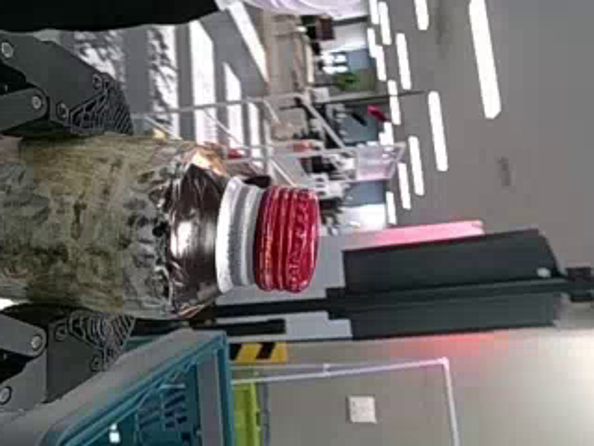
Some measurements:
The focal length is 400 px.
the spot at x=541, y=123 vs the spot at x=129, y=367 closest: The spot at x=129, y=367
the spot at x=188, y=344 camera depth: 0.44 m
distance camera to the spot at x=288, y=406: 2.22 m
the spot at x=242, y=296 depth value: 2.28 m
